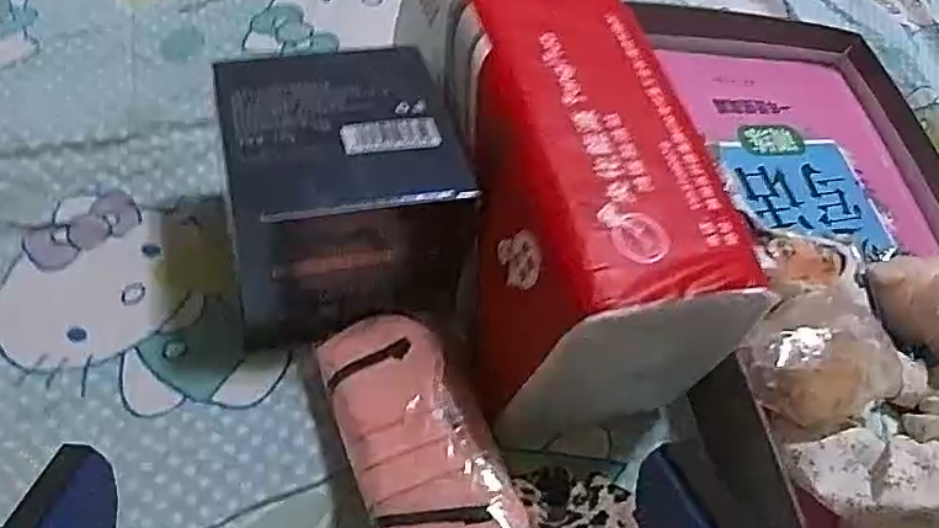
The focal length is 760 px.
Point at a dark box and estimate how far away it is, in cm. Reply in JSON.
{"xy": [351, 190], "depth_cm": 22.1}
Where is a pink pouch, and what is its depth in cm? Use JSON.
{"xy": [447, 512], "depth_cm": 20.7}
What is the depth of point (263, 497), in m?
0.23
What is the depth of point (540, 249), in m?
0.20
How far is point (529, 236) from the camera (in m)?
0.21
